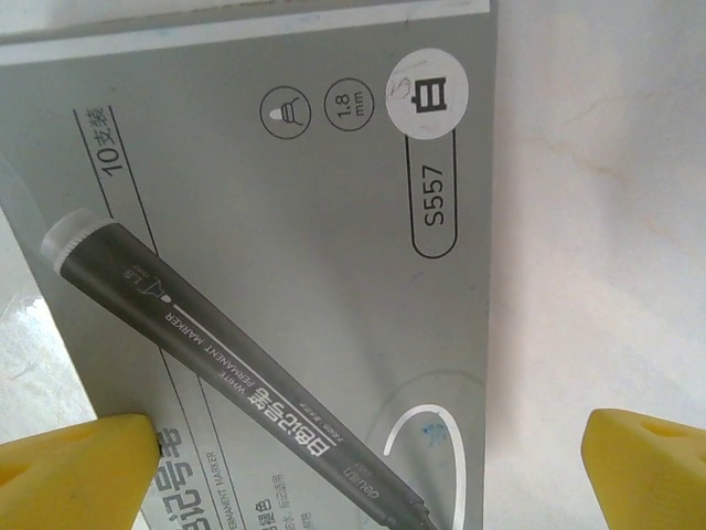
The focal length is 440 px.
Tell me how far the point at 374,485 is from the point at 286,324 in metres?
0.049

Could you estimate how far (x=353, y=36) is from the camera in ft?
0.219

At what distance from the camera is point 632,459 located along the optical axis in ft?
0.235

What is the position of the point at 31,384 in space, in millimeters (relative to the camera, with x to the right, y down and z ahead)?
(-87, 33, 116)

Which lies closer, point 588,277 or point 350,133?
point 350,133

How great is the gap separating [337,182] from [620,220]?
93mm

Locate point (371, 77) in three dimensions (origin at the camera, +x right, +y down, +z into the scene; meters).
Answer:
(0.003, -0.030, 0.069)

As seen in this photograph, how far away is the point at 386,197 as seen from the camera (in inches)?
3.03

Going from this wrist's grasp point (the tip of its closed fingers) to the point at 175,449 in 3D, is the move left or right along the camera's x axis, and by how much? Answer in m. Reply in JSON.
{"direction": "left", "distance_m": 0.039}

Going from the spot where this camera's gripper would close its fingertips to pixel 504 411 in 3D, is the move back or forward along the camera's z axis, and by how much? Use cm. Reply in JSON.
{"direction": "forward", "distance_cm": 5.4}

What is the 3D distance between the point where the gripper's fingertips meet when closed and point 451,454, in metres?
0.027

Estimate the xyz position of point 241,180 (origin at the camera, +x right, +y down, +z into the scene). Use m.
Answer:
(-0.019, -0.014, 0.072)

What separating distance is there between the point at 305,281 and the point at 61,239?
41 mm

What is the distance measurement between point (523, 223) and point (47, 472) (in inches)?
4.56

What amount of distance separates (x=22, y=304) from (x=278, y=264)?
7.5cm

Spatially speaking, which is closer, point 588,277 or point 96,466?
point 96,466

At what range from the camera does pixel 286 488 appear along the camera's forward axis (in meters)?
0.099

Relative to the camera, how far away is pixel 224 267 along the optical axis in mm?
77

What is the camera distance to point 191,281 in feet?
0.253

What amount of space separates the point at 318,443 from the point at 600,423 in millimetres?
57

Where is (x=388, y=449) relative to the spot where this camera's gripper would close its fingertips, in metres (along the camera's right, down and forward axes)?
(0.007, 0.008, 0.006)

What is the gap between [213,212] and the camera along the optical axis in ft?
0.241

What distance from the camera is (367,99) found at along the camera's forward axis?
70 millimetres

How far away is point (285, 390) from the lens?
8.8 centimetres

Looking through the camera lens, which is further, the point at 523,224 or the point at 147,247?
the point at 523,224
